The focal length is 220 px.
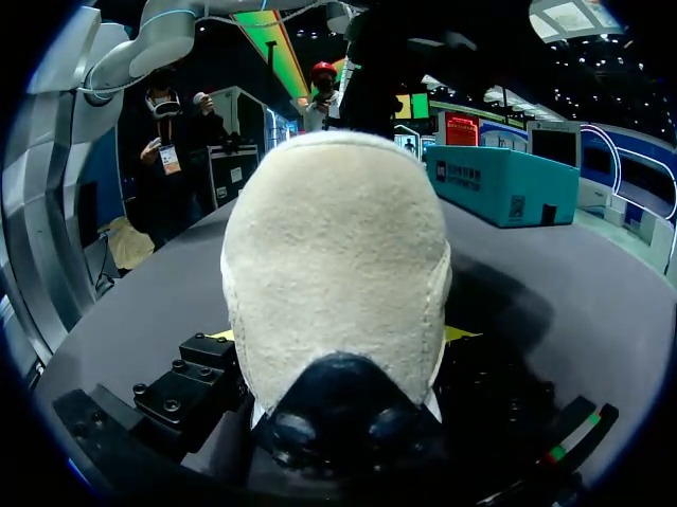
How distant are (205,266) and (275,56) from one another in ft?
21.792

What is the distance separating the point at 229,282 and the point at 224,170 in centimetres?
223.0

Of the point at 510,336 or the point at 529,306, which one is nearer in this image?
the point at 510,336

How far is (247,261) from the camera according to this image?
6.2cm

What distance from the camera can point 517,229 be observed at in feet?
1.025

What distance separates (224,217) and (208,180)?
5.189ft

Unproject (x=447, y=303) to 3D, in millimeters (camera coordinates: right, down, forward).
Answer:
(92, 43, 172)

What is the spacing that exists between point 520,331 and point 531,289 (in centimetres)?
7.3

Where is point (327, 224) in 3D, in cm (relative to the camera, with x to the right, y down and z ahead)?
(-0.3, -0.7, 5.8)

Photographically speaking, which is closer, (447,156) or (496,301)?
(496,301)

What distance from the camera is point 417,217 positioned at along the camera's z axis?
0.061 metres

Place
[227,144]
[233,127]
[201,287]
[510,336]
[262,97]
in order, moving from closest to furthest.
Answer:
1. [510,336]
2. [201,287]
3. [227,144]
4. [233,127]
5. [262,97]

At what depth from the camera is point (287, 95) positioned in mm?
5346

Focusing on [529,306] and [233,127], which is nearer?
[529,306]

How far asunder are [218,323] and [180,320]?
0.141 ft

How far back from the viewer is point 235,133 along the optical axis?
1.927 m

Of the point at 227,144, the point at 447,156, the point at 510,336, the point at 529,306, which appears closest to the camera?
the point at 510,336

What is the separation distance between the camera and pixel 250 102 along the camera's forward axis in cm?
419.1

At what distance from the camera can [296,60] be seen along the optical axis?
4.354 metres

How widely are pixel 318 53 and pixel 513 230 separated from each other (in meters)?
6.485

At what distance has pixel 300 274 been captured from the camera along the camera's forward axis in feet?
0.189

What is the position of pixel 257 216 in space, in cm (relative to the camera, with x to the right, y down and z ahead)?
(-2.3, -1.0, 6.0)

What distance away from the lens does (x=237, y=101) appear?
373.8 centimetres
